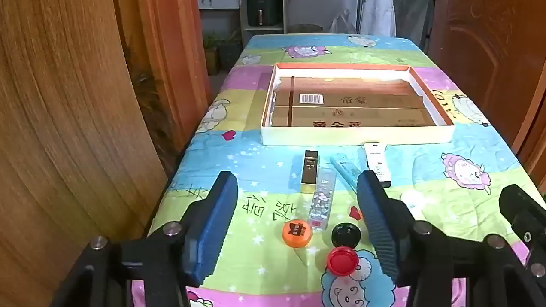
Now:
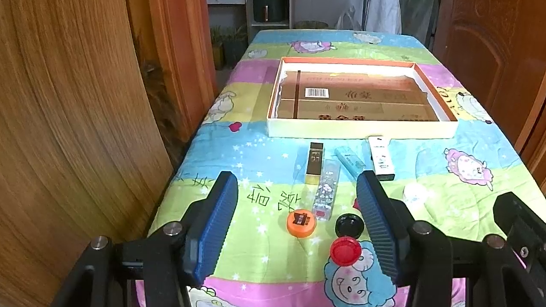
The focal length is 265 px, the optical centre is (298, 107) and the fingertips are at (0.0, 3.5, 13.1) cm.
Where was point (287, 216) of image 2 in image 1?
[283, 227]
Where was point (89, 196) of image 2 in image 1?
[82, 208]
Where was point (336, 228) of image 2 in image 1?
[333, 238]
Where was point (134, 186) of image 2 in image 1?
[128, 197]
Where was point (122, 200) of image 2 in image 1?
[116, 211]
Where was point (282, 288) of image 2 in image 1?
[280, 299]
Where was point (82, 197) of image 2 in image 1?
[75, 210]
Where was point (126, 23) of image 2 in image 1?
[116, 31]
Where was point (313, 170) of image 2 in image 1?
[308, 179]
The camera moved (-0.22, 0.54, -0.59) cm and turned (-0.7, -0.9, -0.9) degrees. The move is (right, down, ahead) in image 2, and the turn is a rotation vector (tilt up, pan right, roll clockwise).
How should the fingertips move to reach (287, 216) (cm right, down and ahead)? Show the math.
In image 1: (283, 227)
Lens distortion: small
Without the rotation = (283, 227) rotated by (0.7, 0.9, 0.9) degrees = (285, 223)
Shift in y = 223 − 216 = 7 px, too small to triangulate
Estimated depth ≈ 26.0 cm
Right of the camera ≈ -1.1 cm
Down from the camera ≈ 11.4 cm
Offset = (right, down, depth) − fingertips = (-1.1, 11.4, 26.0) − (0.0, 3.5, 13.1) = (-1.1, 7.9, 12.9) cm
Between the fingers? no
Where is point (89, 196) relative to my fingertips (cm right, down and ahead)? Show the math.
In image 1: (82, 208)
Lens distortion: too large to triangulate
Estimated depth ≈ 17.8 cm
Right of the camera ≈ -19.5 cm
Down from the camera ≈ 8.2 cm
Offset = (right, down, depth) − fingertips = (-19.5, 8.2, 17.8) − (0.0, 3.5, 13.1) = (-19.5, 4.7, 4.7) cm
Between the fingers? no
